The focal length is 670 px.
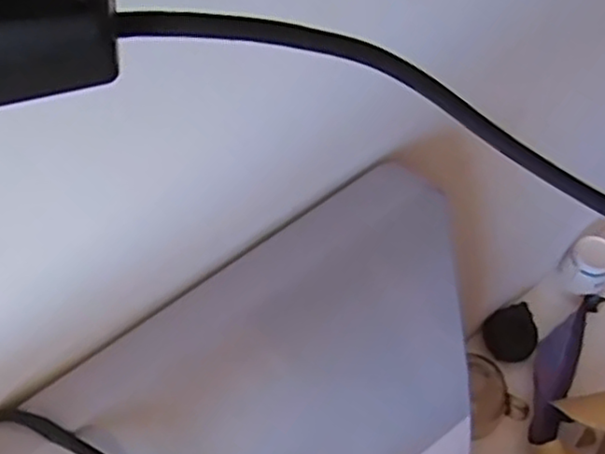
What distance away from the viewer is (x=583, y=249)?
907 millimetres

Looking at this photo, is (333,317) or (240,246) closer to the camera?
(240,246)

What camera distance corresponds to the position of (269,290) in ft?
1.43

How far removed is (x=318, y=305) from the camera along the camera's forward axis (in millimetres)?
458

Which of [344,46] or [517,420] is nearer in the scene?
[344,46]

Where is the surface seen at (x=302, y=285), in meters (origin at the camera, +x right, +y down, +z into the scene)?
(0.000, 0.039, 0.445)

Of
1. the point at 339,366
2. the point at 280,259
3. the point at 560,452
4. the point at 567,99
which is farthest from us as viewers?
the point at 567,99

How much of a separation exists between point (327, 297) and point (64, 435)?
193 mm

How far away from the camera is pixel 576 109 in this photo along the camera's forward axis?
2.983ft

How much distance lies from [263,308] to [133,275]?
0.10 metres

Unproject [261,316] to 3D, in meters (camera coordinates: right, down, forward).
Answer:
(-0.027, 0.059, 0.443)

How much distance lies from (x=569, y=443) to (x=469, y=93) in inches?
19.34

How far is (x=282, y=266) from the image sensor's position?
0.44 m

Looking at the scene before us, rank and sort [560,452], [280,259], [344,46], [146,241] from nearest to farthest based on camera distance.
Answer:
[344,46] → [146,241] → [280,259] → [560,452]

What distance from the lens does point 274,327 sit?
45.2cm

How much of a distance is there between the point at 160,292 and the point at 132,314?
0.02 metres

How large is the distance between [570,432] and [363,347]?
1.634 ft

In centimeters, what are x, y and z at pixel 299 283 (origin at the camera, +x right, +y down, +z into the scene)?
(-0.2, 3.7, 44.4)

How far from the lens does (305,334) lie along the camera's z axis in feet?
1.52

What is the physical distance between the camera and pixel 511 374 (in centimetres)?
87.7

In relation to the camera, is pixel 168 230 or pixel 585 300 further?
pixel 585 300

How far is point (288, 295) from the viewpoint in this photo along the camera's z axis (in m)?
0.45

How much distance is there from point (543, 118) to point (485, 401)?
40.6cm
